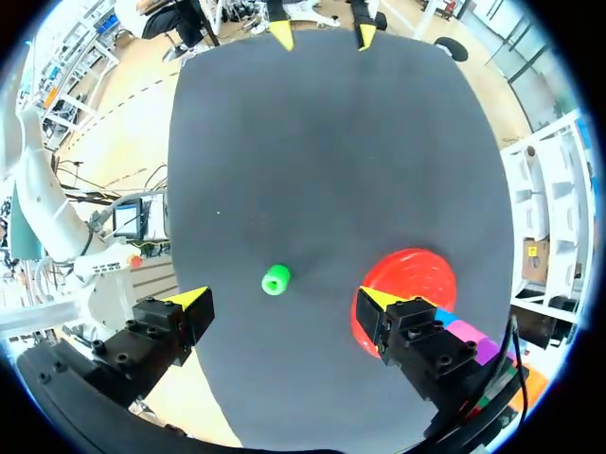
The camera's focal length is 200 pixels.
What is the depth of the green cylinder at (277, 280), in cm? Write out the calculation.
Physical span ≈ 2.7 cm
Edges: (267, 272), (287, 288)
Apparent span = √((287 − 267)² + (288 − 272)²) = 26 px
Depth = focal length × physical span ÷ apparent span = 200 × 2.7 ÷ 26 = 20.8 cm
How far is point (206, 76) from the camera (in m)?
0.287
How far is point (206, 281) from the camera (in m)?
0.261
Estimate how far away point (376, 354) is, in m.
0.212
